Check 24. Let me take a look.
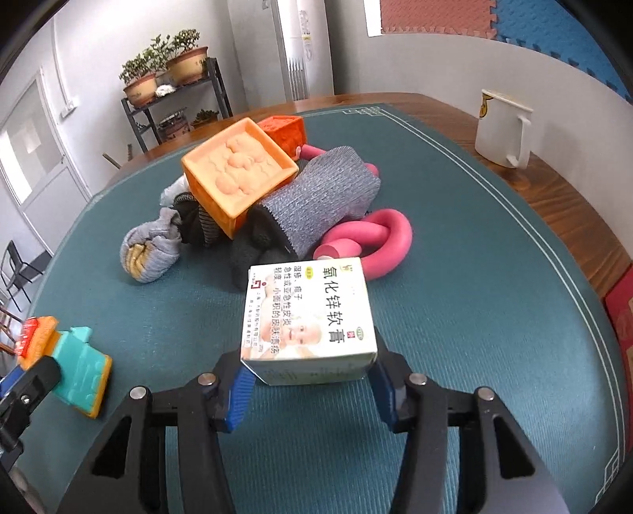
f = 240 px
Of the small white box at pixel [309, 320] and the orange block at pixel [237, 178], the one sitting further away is the orange block.
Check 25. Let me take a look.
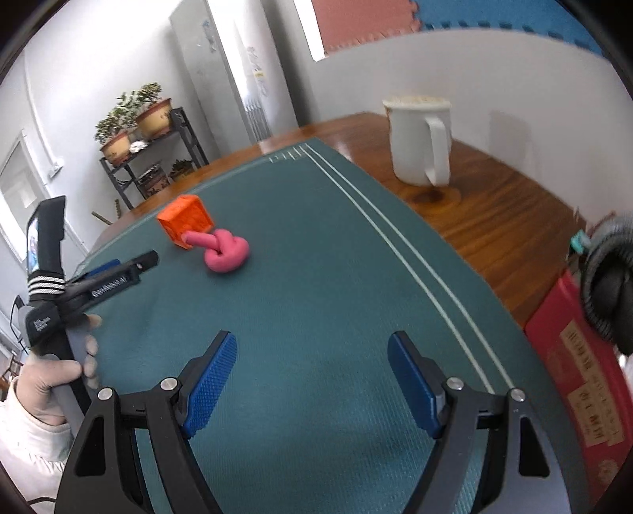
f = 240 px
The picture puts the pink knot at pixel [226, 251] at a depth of 22.9 centimetres.
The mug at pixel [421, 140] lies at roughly 21.8 centimetres from the camera.
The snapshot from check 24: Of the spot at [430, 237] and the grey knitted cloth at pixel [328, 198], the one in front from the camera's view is the grey knitted cloth at pixel [328, 198].
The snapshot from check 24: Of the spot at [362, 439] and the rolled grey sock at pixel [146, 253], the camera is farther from the rolled grey sock at pixel [146, 253].
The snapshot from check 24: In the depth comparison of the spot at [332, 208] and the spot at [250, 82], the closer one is the spot at [332, 208].
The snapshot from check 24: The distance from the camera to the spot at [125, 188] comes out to 36.9 centimetres.
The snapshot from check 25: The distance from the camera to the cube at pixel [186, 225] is 28.3 centimetres.
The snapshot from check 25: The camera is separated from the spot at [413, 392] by 7.9 centimetres.
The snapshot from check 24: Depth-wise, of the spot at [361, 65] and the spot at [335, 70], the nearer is the spot at [361, 65].
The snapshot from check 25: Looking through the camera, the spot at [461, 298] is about 14.9 centimetres away.
